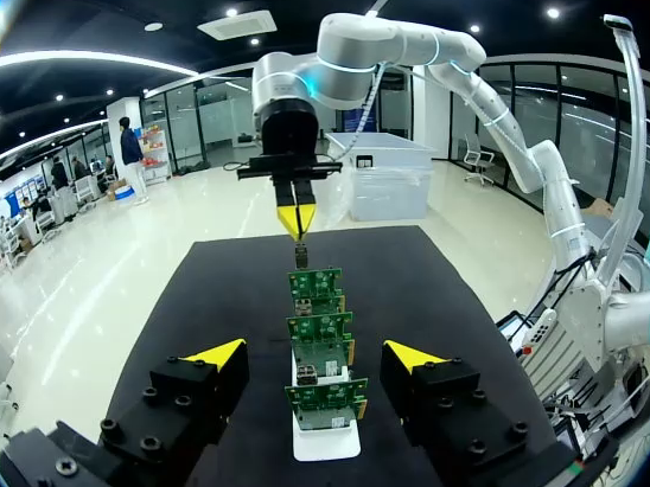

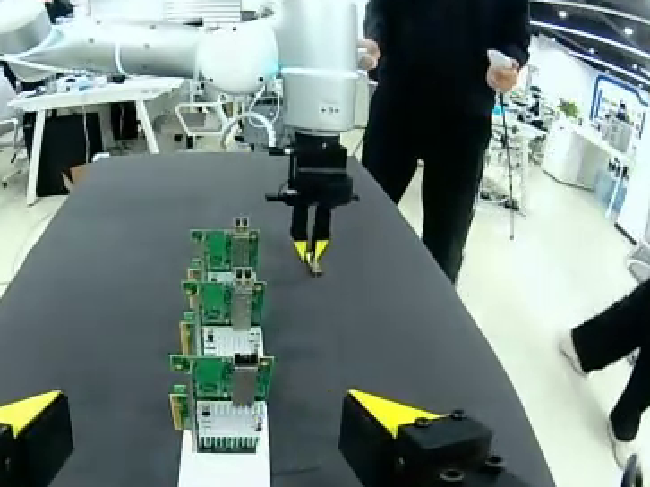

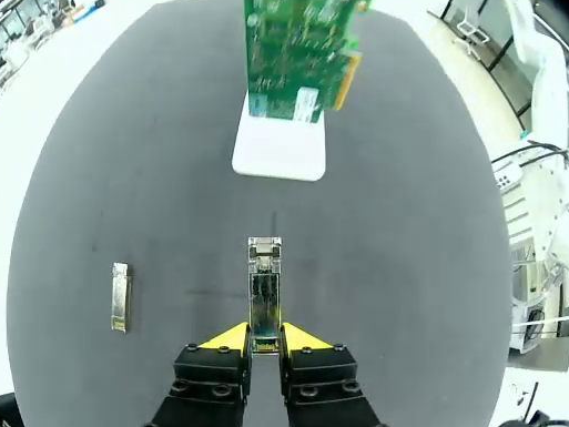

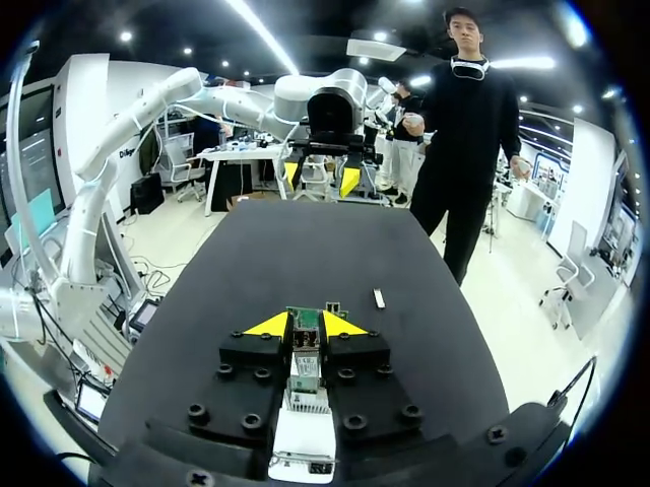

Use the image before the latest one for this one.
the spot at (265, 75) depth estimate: 0.14 m
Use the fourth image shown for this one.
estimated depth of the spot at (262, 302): 0.40 m
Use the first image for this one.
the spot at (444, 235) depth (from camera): 2.31 m
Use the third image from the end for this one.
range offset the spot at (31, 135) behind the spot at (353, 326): 1.58 m
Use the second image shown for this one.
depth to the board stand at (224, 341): 0.30 m
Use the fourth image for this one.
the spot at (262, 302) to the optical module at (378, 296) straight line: 0.23 m
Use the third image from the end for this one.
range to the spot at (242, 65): 0.42 m
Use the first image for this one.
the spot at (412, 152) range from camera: 2.23 m
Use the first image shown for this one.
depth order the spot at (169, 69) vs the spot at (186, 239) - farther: the spot at (169, 69)
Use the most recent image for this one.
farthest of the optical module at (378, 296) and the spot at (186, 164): the spot at (186, 164)
